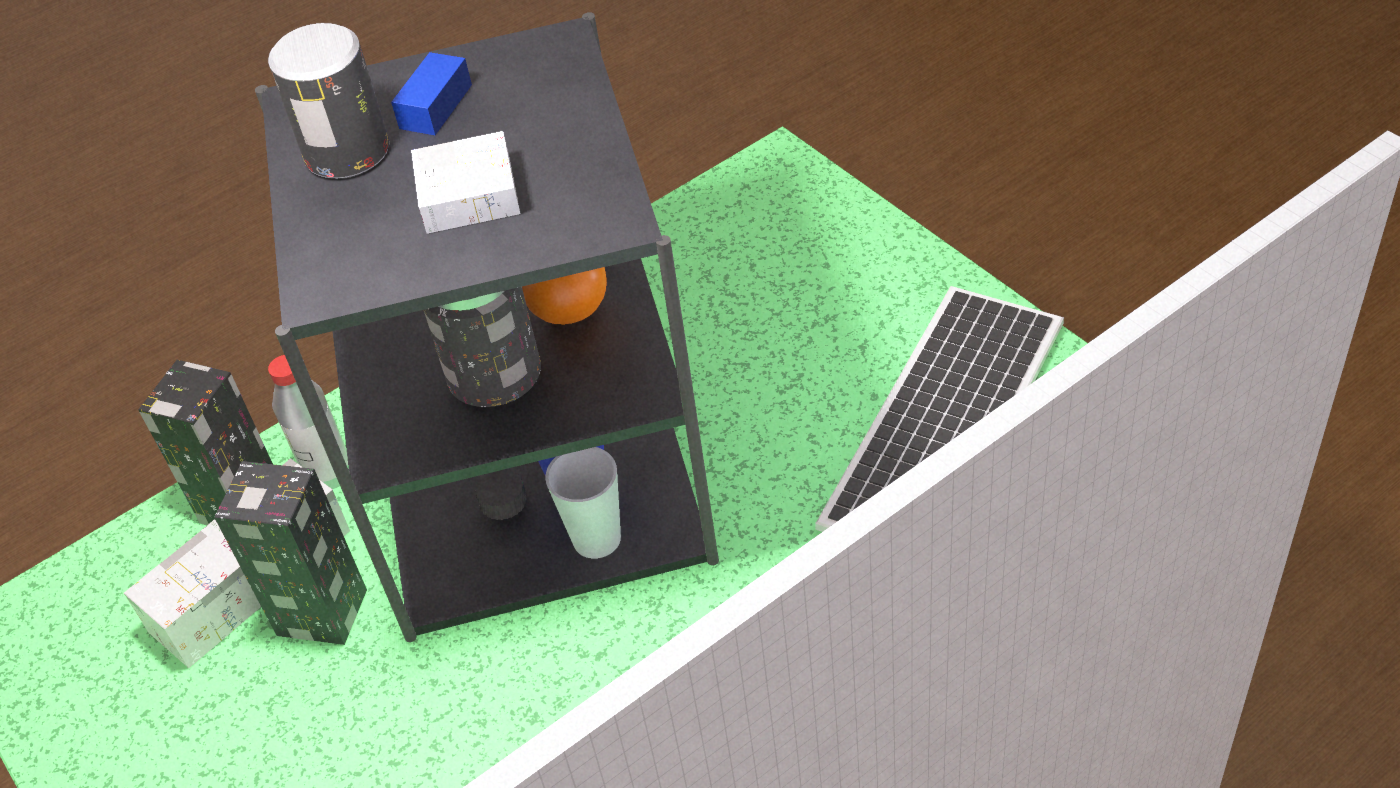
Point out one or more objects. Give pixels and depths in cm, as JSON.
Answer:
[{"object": "cup", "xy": [592, 514], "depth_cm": 152.7}, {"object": "block", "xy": [431, 93], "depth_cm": 137.9}]

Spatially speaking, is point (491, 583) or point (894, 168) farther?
point (894, 168)

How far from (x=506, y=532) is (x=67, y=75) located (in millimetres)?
2772

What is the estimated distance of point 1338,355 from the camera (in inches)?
56.12

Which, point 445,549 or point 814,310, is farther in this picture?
point 814,310

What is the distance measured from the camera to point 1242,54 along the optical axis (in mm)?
3506

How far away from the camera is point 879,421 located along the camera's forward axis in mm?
1672

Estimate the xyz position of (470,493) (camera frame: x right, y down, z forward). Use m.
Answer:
(-0.236, 0.102, 1.662)

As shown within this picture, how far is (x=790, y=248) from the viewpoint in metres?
1.877

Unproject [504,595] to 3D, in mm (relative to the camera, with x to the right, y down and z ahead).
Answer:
(-190, 196, 1572)

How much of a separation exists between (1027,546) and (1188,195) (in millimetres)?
2184

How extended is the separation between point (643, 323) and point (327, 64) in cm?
38.4

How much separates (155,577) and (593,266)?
59.2 centimetres

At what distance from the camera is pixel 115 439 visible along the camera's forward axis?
10.076 ft

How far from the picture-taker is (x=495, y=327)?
1.381 meters

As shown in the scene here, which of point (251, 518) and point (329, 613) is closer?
point (251, 518)

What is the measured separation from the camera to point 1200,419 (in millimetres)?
1309

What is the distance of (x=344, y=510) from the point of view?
1680 mm
